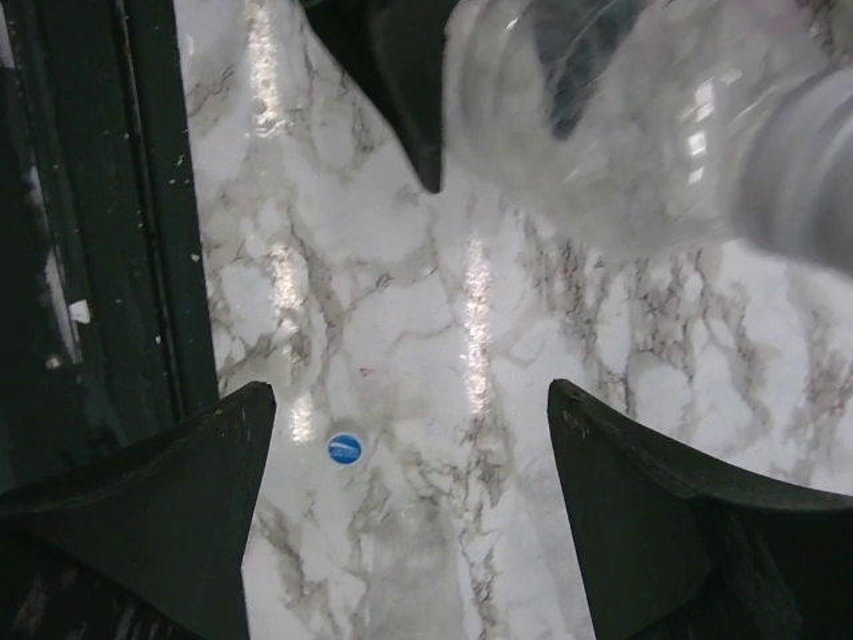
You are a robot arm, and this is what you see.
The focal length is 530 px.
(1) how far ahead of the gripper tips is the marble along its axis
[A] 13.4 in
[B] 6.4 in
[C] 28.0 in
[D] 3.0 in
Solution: B
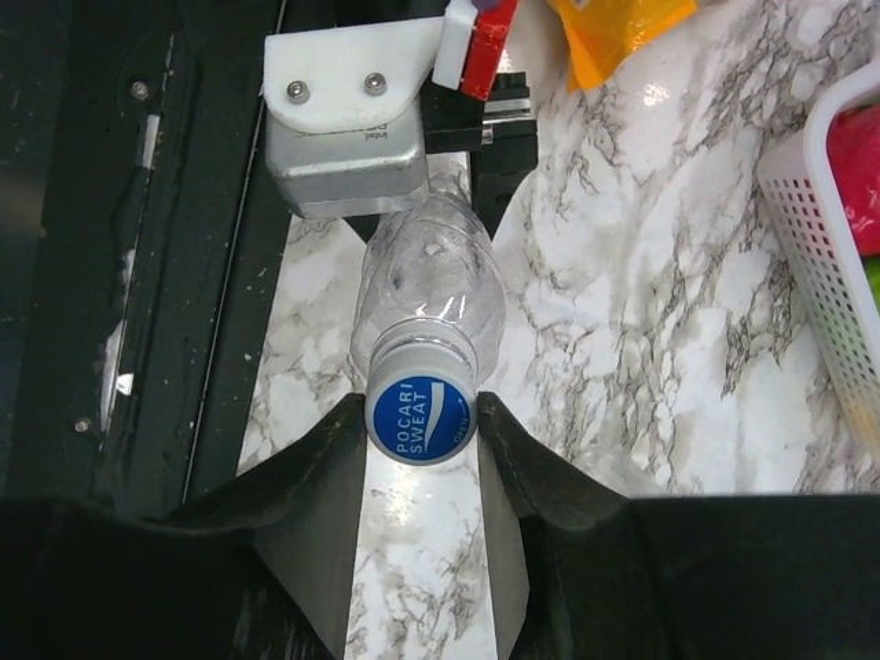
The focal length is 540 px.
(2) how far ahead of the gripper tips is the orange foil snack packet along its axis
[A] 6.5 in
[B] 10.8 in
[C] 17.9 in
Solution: B
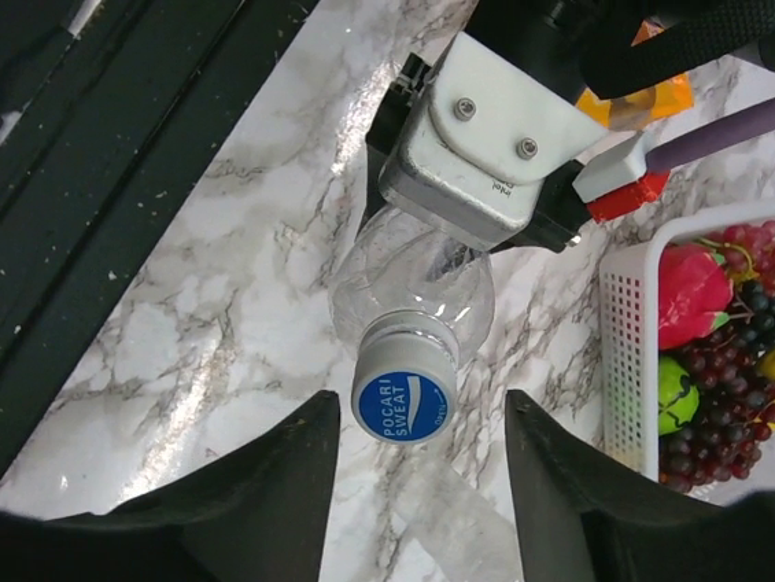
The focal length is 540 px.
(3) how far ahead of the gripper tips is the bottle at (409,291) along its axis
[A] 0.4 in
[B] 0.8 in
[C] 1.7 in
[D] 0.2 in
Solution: C
